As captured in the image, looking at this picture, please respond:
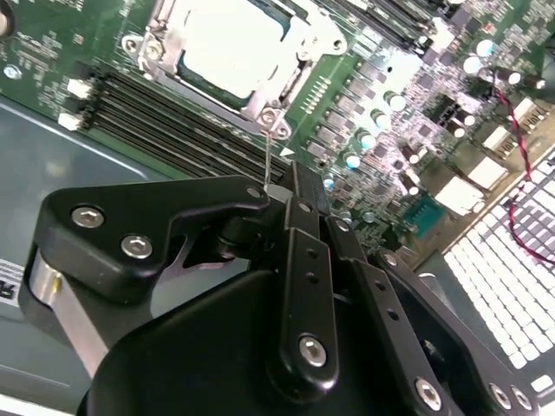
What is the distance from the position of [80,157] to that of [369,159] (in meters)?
0.174

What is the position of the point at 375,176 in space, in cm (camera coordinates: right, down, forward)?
(6.4, -1.9, 22.1)

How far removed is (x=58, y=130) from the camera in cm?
20.0

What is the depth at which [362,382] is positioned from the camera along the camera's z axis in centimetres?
7.2

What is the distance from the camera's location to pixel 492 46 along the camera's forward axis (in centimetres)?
18.2

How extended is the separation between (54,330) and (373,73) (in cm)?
17.8

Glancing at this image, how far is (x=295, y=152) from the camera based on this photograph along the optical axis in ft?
0.699

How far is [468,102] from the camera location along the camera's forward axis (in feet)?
0.645

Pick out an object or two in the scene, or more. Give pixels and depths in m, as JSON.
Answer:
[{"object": "cpu", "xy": [227, 41], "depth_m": 0.174}]

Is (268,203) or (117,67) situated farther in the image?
(117,67)

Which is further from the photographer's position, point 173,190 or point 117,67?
point 117,67

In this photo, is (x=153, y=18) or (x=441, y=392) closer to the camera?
(x=441, y=392)

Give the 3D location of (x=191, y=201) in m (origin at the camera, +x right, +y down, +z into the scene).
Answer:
(-0.024, -0.001, 0.096)

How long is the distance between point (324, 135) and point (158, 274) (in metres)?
0.148

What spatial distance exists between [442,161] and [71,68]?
22.3 centimetres

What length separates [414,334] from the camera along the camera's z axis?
8.3 centimetres

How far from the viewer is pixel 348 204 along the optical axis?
0.756 feet

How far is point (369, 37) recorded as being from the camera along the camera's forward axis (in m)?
0.180
